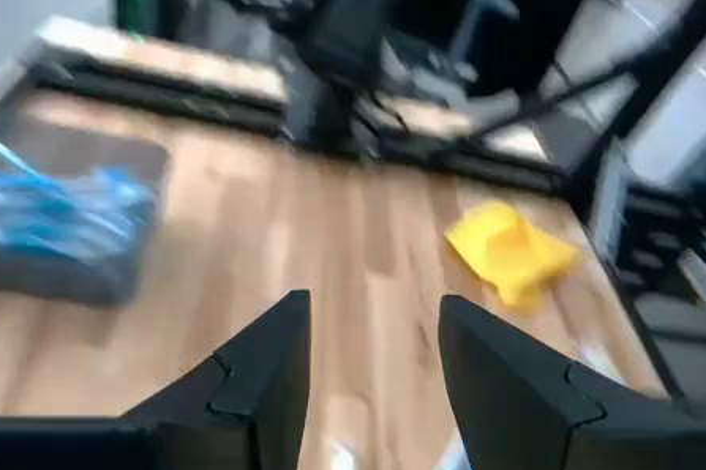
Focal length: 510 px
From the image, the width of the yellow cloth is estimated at 11 cm.
